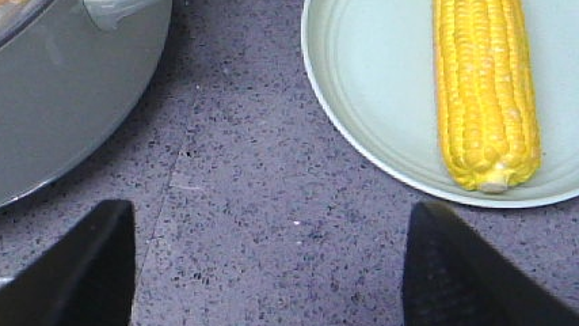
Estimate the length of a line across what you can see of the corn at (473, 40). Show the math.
Actual size ~ 4.5 cm
Edges: (434, 42), (526, 38)
Size in the image = sqrt((526 - 434)**2 + (42 - 38)**2) = 92 px
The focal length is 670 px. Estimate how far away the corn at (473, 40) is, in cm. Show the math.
Depth = focal length * actual size / size in the image = 670 * 4.5 / 92 = 32.8 cm
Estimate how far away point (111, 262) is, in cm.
10.0
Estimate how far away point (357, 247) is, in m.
0.346
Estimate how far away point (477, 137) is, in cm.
31.9
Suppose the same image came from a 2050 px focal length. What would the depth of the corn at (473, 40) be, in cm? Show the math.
Depth = focal length * actual size / size in the image = 2050 * 4.5 / 92 = 100.3 cm
